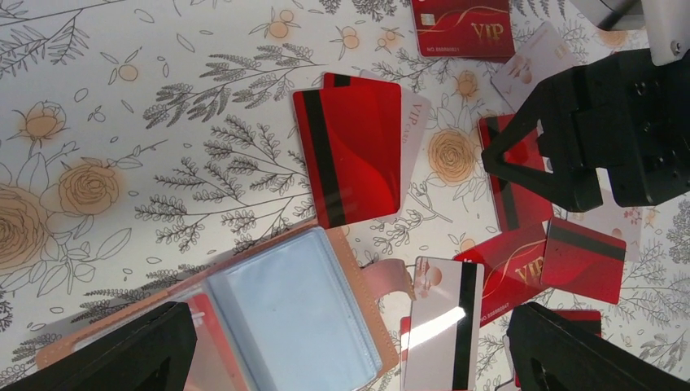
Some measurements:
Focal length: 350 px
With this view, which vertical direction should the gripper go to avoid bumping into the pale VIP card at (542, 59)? Down
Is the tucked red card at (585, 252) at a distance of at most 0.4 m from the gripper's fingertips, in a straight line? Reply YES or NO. YES
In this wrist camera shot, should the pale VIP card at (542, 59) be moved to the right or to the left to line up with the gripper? Left
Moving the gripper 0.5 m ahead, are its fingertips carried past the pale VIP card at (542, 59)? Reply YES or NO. YES
